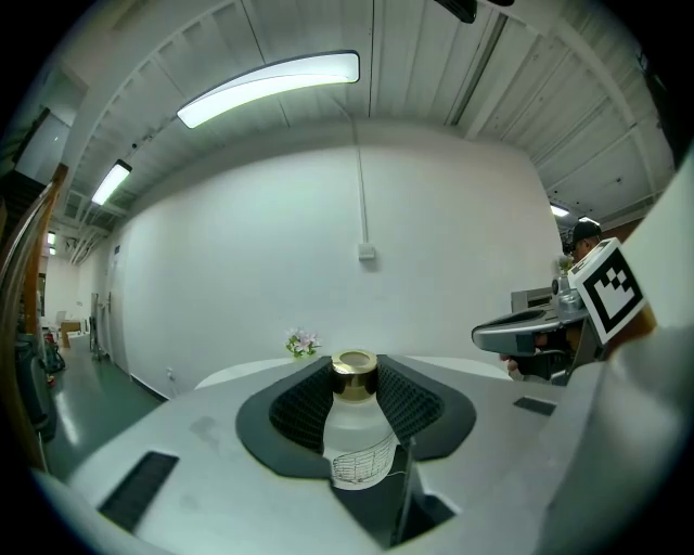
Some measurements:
Operator: please estimate depth for point (271,132)
Give it in centimetres. Return JSON.
Robot: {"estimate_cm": 109}
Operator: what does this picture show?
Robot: a fisheye view from a gripper whose dark textured fingers are around a gold-topped object, with a white wall, some flowers and a person in a cap in the background.
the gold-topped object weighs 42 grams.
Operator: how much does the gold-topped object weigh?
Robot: 42 grams
Operator: distance camera point (227,195)
Give it in centimetres. Return JSON.
Robot: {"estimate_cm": 102}
Operator: depth from camera for the gold cap near (355,382)
Give it in centimetres. Return JSON.
Robot: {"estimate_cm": 9}
Operator: From where this photo was taken, how far away is point (297,159)? Give it in centimetres. Return JSON.
Robot: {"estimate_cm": 103}
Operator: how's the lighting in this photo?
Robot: the room is evenly lit by long ceiling lights, with dark corners from the fisheye lens.
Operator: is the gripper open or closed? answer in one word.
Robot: open
